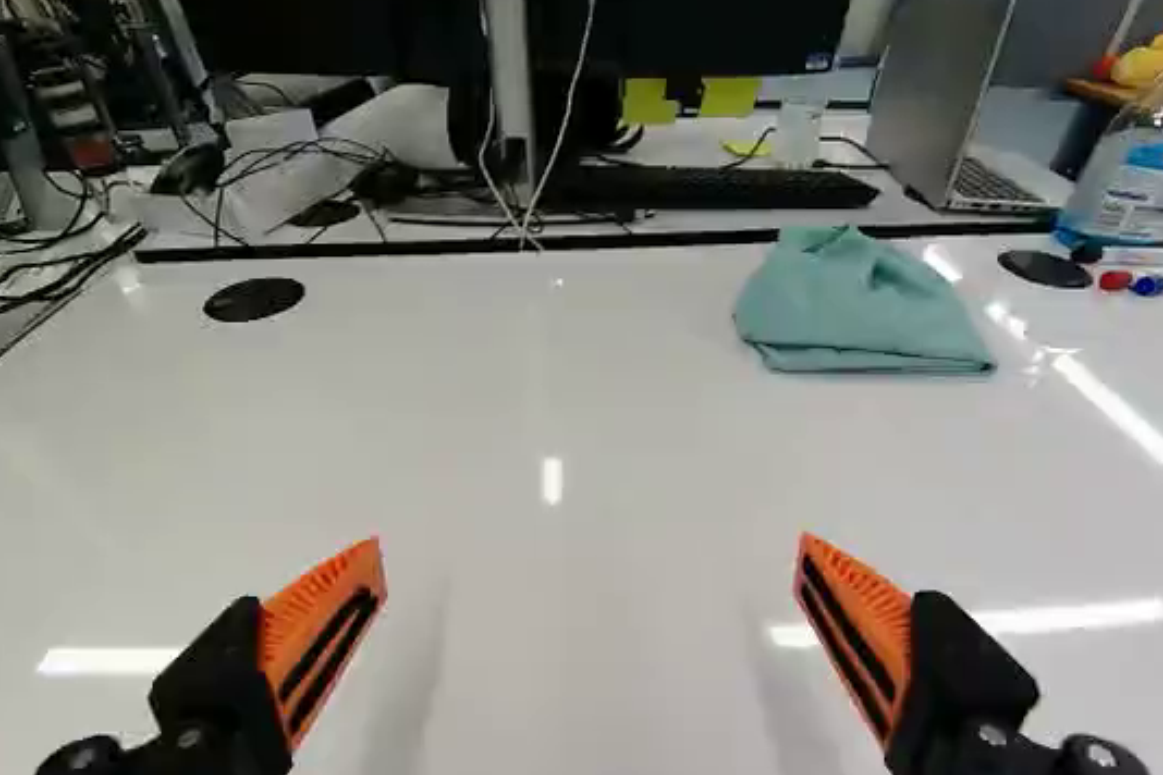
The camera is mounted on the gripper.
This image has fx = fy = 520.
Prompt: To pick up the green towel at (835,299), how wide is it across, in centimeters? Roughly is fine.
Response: 19 centimeters.

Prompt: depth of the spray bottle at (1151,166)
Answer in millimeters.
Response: 523 millimeters.

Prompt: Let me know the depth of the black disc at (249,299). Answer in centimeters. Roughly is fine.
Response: 51 centimeters.

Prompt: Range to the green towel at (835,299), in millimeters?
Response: 432 millimeters.

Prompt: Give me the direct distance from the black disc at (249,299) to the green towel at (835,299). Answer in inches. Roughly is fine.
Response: 21 inches.

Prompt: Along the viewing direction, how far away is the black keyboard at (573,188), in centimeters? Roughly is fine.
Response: 66 centimeters.

